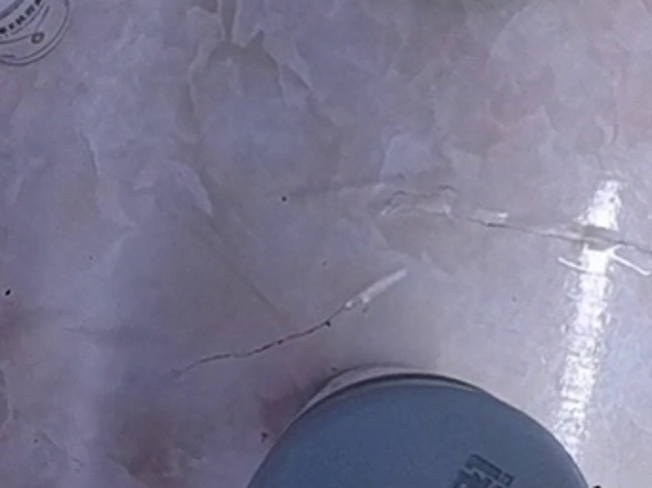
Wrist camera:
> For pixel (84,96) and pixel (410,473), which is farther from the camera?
pixel (84,96)
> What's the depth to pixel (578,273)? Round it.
20 cm
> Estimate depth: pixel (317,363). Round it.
19 cm
